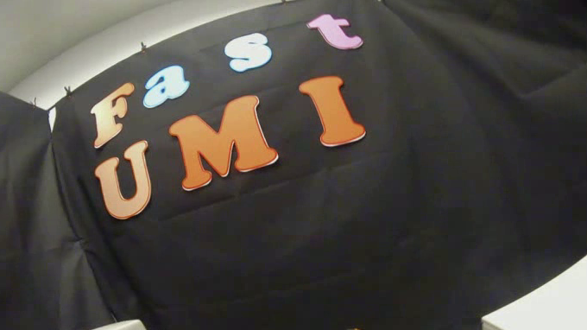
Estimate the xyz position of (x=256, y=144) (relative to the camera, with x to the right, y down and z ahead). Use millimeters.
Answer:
(-151, -100, 1156)

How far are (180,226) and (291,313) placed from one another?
0.65 m

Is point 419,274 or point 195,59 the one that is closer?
point 419,274

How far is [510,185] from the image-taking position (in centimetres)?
95.5

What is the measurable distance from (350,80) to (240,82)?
493 millimetres

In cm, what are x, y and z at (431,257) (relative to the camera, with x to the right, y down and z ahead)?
(58.8, 40.9, 100.3)

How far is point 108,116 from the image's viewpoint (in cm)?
125.3

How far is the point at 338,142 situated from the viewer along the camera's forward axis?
1133 mm

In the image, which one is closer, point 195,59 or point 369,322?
point 369,322

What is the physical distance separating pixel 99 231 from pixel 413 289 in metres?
1.53

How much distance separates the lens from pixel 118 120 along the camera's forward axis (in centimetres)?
125.2

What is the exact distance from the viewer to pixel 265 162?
3.734ft

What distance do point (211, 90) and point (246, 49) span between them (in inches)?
11.91

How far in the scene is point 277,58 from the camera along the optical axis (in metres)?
1.24

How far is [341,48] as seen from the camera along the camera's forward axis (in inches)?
48.26

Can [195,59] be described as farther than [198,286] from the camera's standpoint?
Yes

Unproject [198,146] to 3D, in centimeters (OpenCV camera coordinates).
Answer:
(-40.9, -10.5, 117.3)

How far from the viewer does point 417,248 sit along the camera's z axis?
3.340ft

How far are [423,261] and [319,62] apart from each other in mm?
1100

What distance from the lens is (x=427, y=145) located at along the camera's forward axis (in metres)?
1.09

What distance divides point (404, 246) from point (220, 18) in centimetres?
162.7
